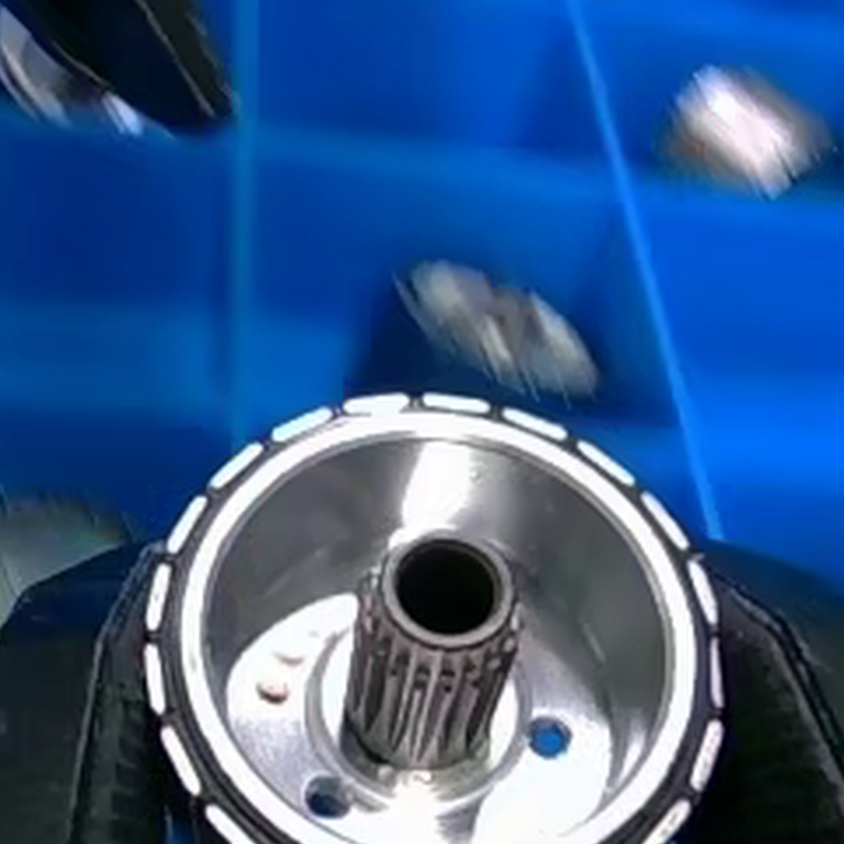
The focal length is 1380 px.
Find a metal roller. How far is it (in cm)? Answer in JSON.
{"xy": [436, 646], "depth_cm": 7.7}
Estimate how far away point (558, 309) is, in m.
0.197
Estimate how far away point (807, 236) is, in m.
0.197
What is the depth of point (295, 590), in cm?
9.3
